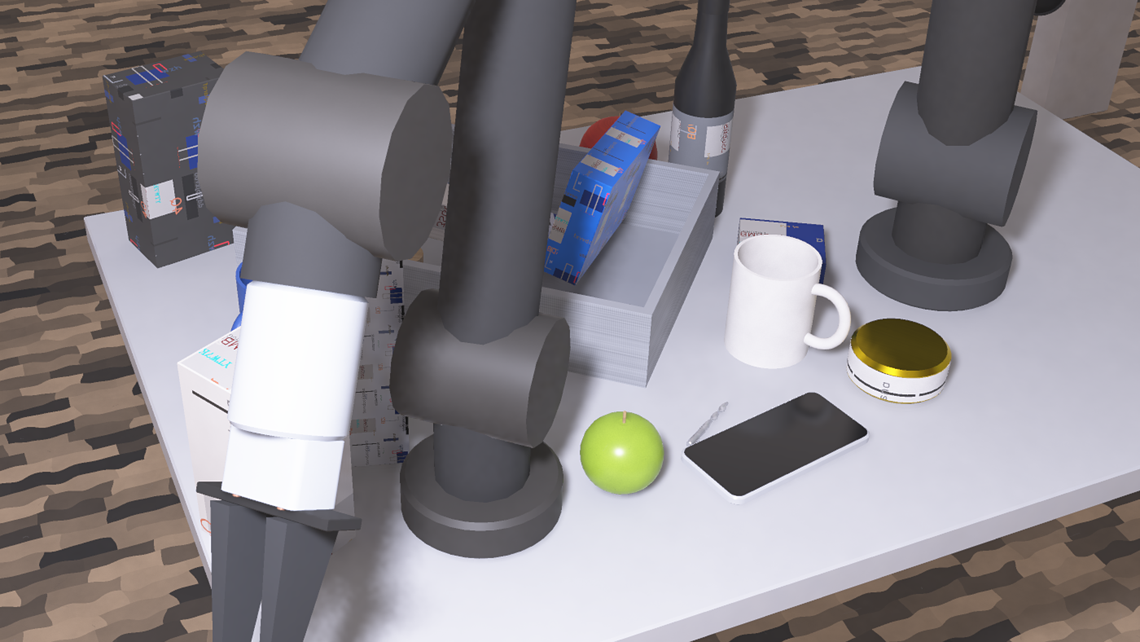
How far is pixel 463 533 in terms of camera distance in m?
1.020

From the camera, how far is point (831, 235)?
1433 mm

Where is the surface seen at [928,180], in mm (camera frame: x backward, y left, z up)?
(-1275, -319, 125)

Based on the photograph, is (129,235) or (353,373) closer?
(353,373)

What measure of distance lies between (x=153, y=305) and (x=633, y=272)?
44.1 centimetres

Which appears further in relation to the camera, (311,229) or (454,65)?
(454,65)

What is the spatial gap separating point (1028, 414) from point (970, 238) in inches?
7.57

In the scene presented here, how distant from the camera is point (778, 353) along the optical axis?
48.61 inches

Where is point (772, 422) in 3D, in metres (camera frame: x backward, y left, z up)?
(-1.168, -0.165, -0.083)

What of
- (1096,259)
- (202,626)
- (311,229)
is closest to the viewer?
(311,229)

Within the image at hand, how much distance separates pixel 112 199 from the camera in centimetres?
269.4

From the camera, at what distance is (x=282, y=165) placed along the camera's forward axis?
0.706m

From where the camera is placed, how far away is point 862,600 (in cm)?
190.5

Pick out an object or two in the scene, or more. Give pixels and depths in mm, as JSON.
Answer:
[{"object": "phone", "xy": [774, 447], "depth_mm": 1142}]

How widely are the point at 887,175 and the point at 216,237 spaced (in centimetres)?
62.8

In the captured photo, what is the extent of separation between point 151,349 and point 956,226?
725 millimetres

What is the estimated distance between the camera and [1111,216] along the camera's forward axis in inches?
58.45

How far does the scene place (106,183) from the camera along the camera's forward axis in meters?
2.741
